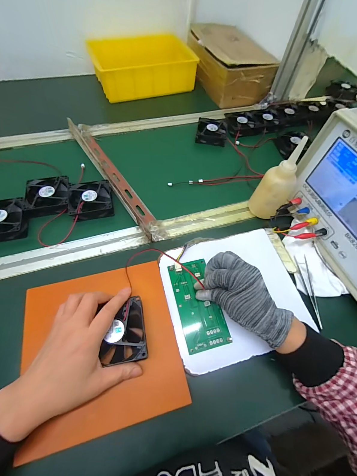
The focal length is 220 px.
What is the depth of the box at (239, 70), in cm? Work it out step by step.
Edges: (197, 66), (278, 65)
Actual size across the view ≈ 25.6 cm
Size in the image = √((278 - 197)² + (66 - 65)²) = 81 px
Distance = focal length × actual size / size in the image = 220 × 25.6 / 81 = 69.5 cm
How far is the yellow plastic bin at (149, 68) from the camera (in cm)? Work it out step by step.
Edges: (94, 69), (199, 60)
Actual size across the view ≈ 32.8 cm
Size in the image = √((199 - 94)² + (69 - 60)²) = 105 px
Distance = focal length × actual size / size in the image = 220 × 32.8 / 105 = 68.7 cm
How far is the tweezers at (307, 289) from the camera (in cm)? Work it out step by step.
Edges: (304, 262), (322, 326)
Actual size across the view ≈ 11.1 cm
Size in the image = √((322 - 304)² + (326 - 262)²) = 66 px
Distance = focal length × actual size / size in the image = 220 × 11.1 / 66 = 37.0 cm
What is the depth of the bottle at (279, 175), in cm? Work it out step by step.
Edges: (307, 136), (258, 218)
Actual size across the view ≈ 17.3 cm
Size in the image = √((307 - 258)² + (218 - 136)²) = 96 px
Distance = focal length × actual size / size in the image = 220 × 17.3 / 96 = 39.6 cm
